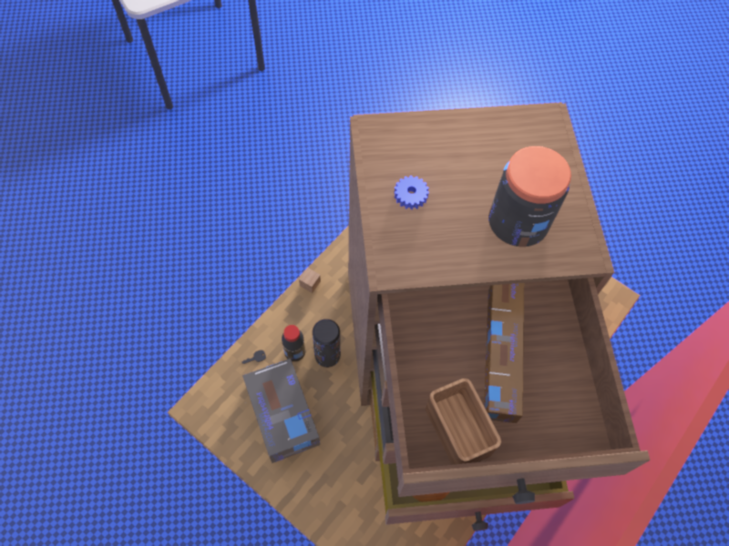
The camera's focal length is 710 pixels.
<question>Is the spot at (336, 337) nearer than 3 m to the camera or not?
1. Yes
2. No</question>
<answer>1</answer>
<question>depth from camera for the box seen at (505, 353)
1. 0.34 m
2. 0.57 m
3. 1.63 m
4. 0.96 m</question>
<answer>4</answer>
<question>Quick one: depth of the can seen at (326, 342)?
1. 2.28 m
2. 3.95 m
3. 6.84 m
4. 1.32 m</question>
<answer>4</answer>
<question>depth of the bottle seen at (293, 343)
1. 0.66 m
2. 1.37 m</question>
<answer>2</answer>
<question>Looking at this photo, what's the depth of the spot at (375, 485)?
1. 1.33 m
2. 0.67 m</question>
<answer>1</answer>
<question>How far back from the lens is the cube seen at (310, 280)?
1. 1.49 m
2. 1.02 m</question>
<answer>1</answer>
